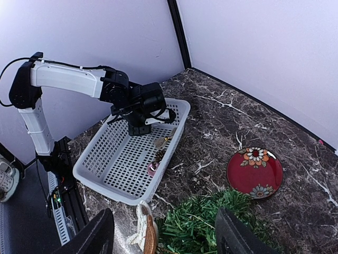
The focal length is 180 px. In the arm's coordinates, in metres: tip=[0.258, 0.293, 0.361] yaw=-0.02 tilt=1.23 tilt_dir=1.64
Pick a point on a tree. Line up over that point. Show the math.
Tree: pixel (206, 228)
Where the gripper would land: (187, 243)
Error right in the picture: about 0.022 m
Error up in the picture: about 0.015 m
Picture right, in the arm's axes = (cos(yaw), sin(yaw)) = (cos(-0.02), sin(-0.02)) = (1.000, -0.020)
Picture up, in the arm's axes = (-sin(yaw), cos(yaw)) = (0.020, 1.000)
Move = error right * picture right + error up * picture up = 0.022 * (1.000, -0.020) + 0.015 * (0.020, 1.000) = (0.022, 0.015) m
New position = tip + move = (0.258, 0.293) + (0.022, 0.015) = (0.280, 0.308) m
Length of the move = sqrt(0.022^2 + 0.015^2) = 0.027 m
Already lined up (within 0.02 m)? 0.027 >= 0.02, so no
